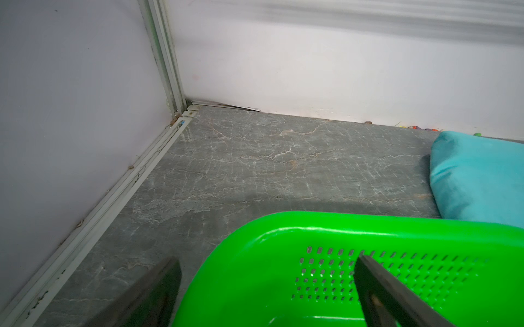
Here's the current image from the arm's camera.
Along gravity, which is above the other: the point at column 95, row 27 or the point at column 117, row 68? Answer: the point at column 95, row 27
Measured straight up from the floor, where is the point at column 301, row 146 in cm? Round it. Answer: 0 cm
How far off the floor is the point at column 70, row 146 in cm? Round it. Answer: 5 cm
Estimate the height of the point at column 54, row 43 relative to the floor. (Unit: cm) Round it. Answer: 15 cm
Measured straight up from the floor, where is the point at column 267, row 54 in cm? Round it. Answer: 11 cm
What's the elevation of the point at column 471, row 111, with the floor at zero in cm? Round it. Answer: 4 cm
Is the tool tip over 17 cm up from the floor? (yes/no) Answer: no
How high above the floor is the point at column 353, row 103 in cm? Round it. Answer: 3 cm
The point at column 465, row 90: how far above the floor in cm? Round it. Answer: 7 cm
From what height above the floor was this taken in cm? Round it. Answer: 21 cm
